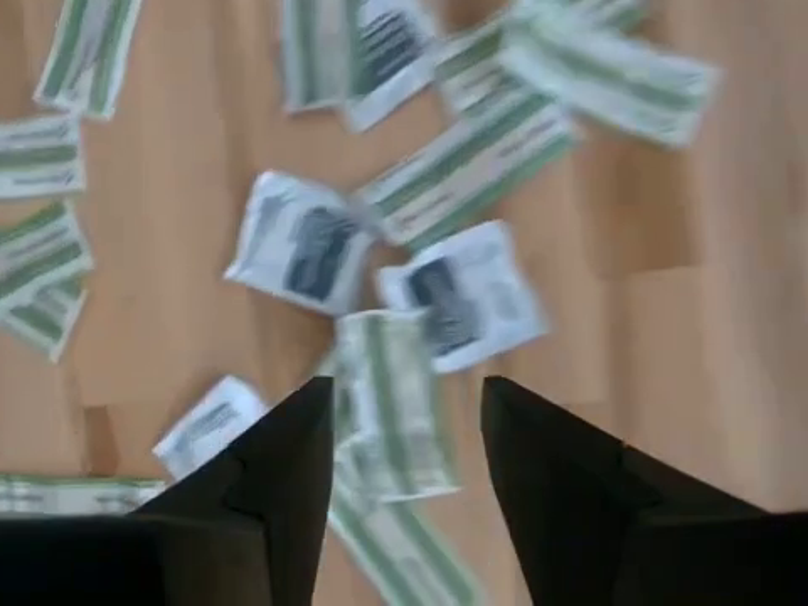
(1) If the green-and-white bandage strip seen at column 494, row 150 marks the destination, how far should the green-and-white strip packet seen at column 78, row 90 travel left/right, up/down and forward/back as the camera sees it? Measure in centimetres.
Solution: 17 cm right / 3 cm down / 1 cm back
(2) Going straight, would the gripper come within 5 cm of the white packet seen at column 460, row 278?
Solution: Yes
